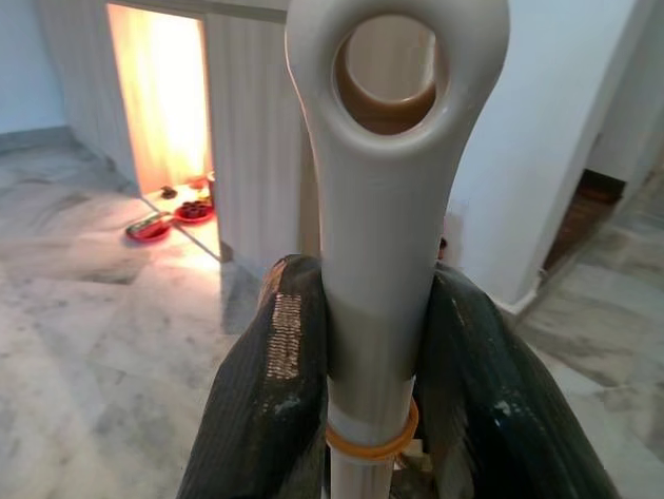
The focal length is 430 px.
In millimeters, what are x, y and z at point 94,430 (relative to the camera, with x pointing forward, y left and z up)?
(920, 506, -386)

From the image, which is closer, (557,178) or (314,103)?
(314,103)

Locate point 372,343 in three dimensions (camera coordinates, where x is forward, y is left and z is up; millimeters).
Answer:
(81, -8, -18)

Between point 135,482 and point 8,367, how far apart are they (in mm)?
469

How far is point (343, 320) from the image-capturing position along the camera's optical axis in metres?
0.08

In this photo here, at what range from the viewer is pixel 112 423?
93.5cm

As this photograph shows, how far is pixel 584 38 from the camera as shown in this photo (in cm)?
88.9

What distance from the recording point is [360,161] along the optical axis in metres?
0.06

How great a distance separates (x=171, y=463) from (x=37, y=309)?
661mm

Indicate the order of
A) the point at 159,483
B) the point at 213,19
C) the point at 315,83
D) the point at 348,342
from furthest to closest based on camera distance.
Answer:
the point at 213,19 > the point at 159,483 > the point at 348,342 > the point at 315,83

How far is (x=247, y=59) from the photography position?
995mm

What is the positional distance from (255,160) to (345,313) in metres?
1.08

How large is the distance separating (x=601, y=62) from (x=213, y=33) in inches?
34.70

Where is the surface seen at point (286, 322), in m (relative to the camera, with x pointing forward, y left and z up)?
(0.070, 0.007, -0.012)

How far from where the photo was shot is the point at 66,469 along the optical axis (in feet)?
2.81

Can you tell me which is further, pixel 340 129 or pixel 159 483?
pixel 159 483

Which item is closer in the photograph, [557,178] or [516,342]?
[516,342]

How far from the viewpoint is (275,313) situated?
72 mm

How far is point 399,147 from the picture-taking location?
0.200 feet

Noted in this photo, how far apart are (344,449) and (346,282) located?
5.2 cm

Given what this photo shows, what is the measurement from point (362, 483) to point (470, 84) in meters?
0.10

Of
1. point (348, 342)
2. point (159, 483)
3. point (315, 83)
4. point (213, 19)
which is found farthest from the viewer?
point (213, 19)

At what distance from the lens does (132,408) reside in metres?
0.97
